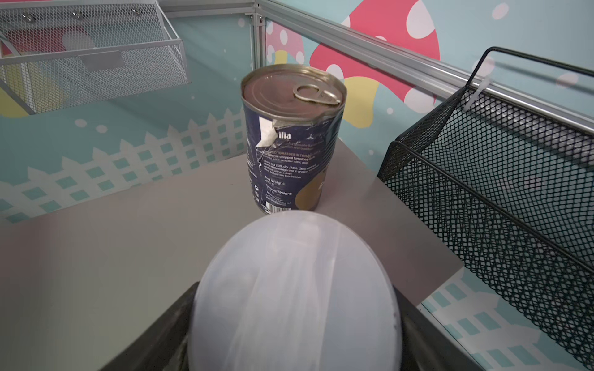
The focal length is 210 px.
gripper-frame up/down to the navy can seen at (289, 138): 50 millimetres up.
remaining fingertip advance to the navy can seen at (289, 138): 65 millimetres.
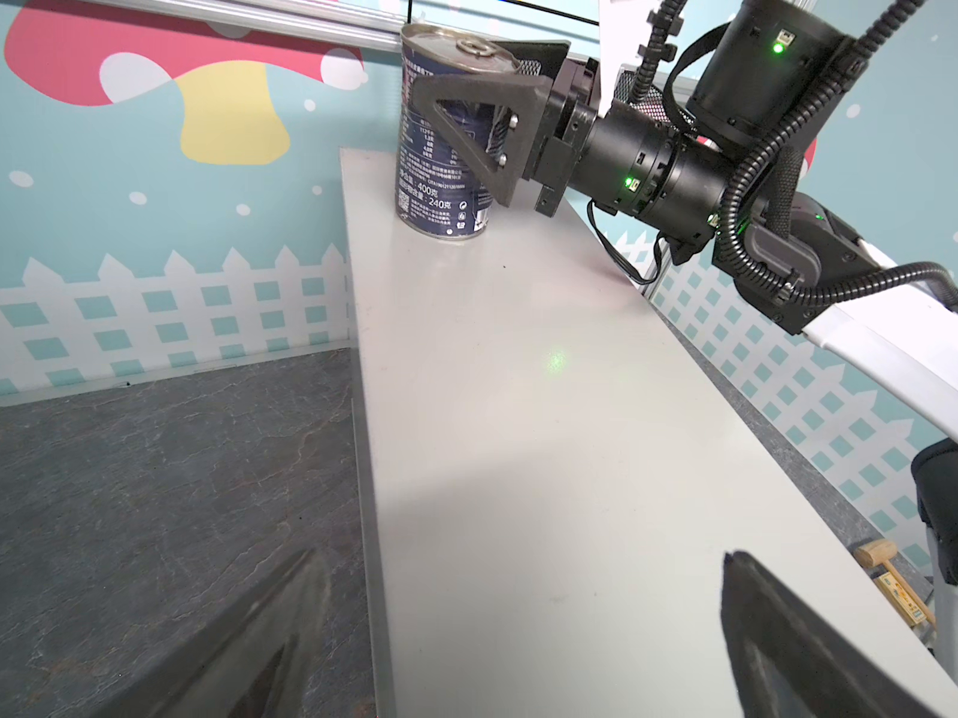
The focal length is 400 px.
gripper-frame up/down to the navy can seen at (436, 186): 57 millimetres up.
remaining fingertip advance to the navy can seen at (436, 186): 227 millimetres.
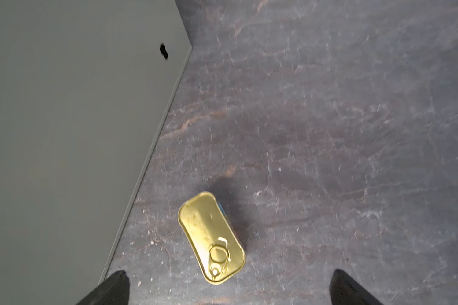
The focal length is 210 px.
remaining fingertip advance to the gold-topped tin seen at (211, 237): 131 millimetres.
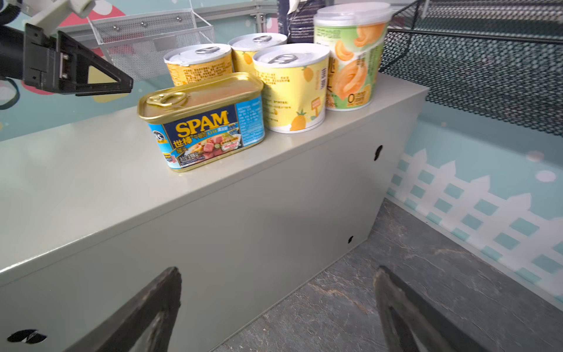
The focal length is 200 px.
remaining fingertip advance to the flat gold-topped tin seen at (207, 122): 97 millimetres.
